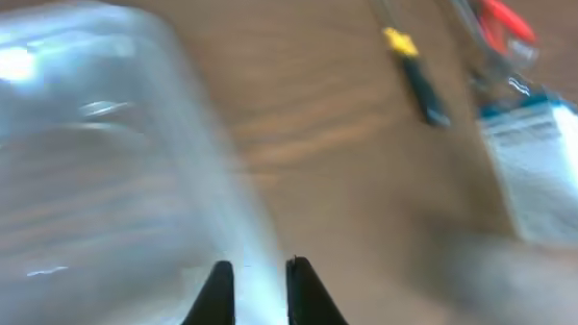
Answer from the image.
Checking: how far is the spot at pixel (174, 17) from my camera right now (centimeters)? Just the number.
25.2

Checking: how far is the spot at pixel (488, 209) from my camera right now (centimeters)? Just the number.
35.4

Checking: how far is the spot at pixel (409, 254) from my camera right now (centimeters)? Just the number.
30.6

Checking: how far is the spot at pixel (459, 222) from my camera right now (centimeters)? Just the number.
33.6

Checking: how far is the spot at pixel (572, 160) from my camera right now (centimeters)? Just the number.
31.3

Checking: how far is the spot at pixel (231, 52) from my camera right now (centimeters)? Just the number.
26.7

